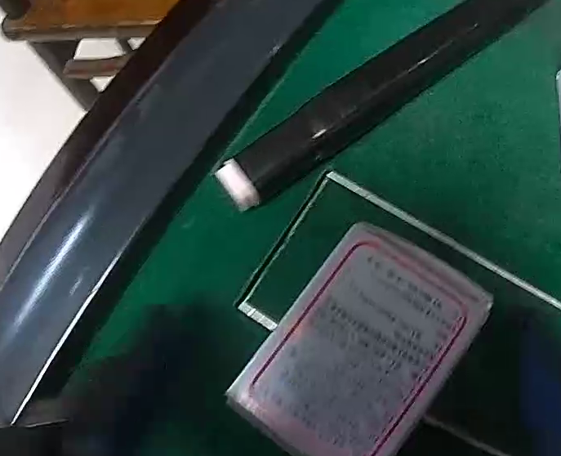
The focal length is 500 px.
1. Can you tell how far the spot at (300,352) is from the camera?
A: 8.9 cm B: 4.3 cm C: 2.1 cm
A
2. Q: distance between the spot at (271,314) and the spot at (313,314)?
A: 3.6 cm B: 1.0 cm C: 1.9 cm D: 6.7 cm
A
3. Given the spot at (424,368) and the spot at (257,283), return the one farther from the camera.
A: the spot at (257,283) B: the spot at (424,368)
A
